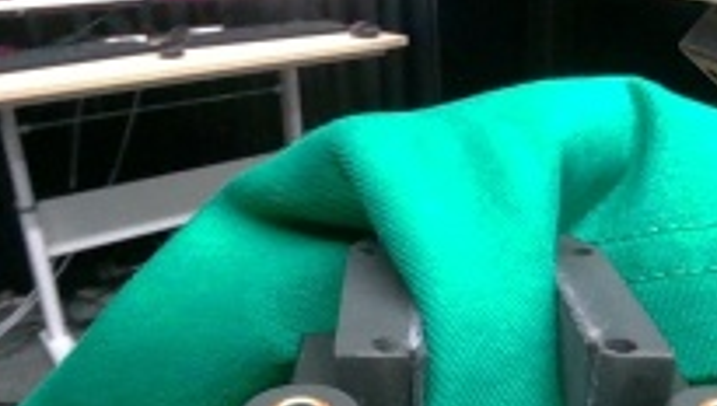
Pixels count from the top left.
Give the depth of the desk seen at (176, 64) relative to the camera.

174.6 centimeters

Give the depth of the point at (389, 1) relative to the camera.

261.4 centimeters

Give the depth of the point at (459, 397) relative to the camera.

7.8 centimeters

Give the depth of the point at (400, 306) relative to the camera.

8.2 centimeters

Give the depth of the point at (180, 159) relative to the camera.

235.4 centimeters

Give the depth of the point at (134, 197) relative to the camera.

211.0 centimeters

